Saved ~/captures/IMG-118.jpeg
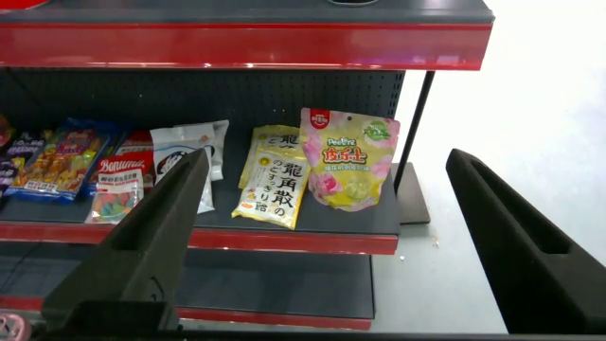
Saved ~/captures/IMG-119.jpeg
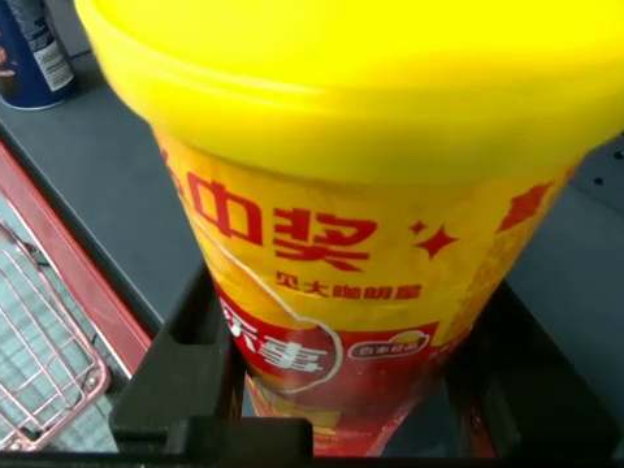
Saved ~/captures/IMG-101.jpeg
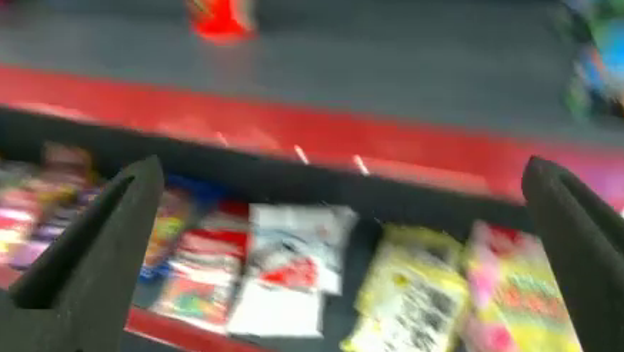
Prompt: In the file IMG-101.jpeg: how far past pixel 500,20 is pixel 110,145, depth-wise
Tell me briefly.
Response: Around 46.1 cm, I think.

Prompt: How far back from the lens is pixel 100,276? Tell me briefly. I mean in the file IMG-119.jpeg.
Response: Approximately 26.1 cm.

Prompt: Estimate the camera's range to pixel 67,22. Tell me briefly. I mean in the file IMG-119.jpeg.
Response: I'd say 44.9 cm.

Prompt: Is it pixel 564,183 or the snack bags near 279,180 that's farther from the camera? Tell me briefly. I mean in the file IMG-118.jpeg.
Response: Pixel 564,183 is further away.

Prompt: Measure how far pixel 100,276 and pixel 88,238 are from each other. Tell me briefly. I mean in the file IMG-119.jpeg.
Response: roughly 3.5 cm

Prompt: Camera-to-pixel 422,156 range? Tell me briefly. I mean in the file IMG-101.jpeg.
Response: 35.6 cm, roughly.

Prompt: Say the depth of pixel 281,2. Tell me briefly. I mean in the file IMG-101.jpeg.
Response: About 61.9 cm from the camera.

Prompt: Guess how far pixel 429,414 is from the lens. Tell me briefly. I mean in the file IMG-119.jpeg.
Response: Close to 21.6 cm.

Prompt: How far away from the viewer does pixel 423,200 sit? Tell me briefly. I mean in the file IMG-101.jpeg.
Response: 79.5 cm, roughly.

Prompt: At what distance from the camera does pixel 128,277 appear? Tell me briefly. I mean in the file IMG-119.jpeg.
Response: It's about 25.6 cm away.

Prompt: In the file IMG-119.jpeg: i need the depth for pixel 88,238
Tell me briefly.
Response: I'd say 27.9 cm.

